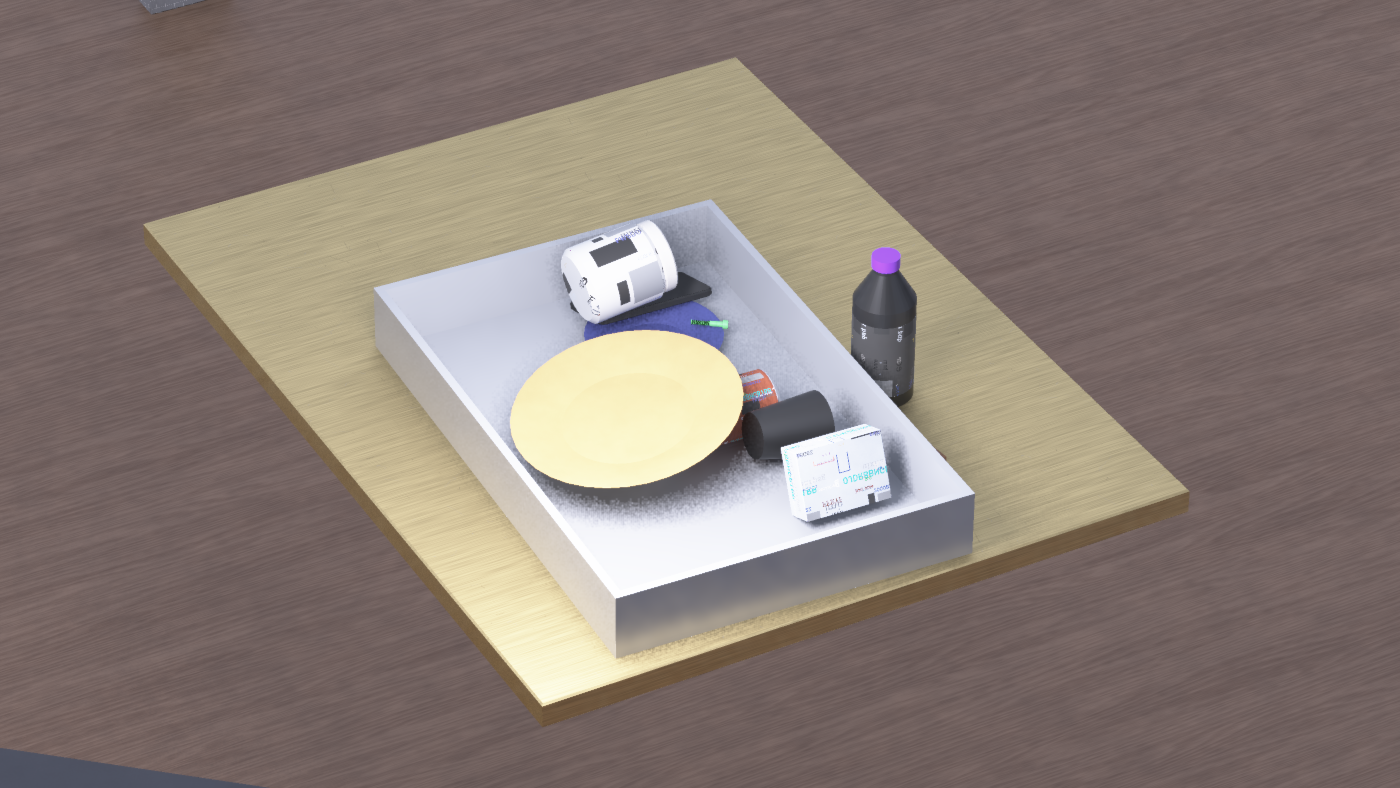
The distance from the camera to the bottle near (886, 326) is 537 centimeters.
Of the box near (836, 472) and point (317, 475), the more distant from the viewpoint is point (317, 475).
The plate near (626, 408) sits 532 centimeters from the camera.
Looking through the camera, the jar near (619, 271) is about 543 centimeters away.
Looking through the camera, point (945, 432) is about 540 centimeters away.
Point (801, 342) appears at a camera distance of 547 centimeters.
